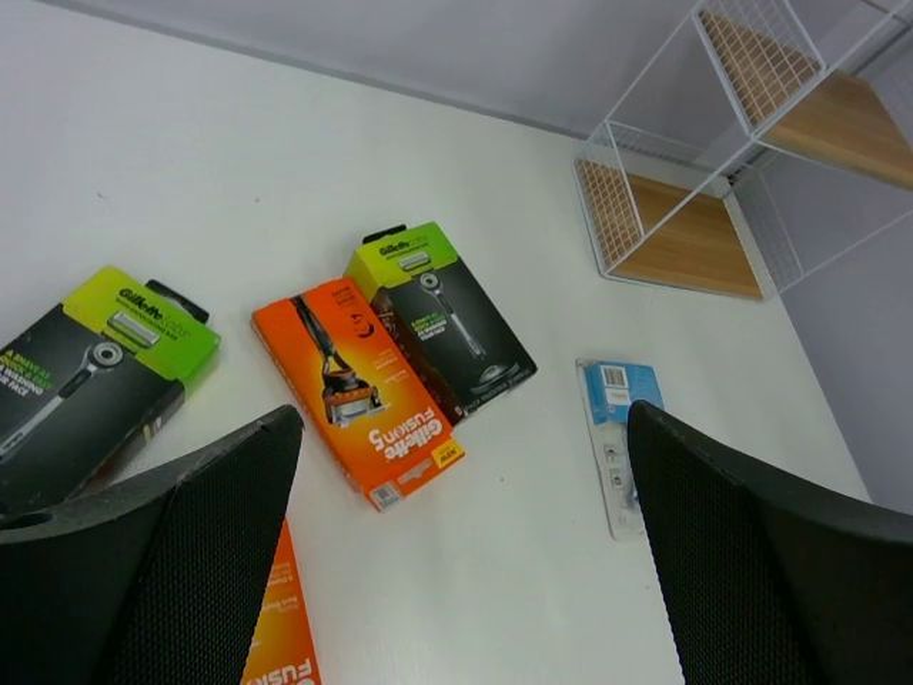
Is the claim 'the orange pack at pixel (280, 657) is not on the left side of the photo' correct? -> no
Would the horizontal pixel coordinate of the centre be larger than that of the orange pack? -> yes
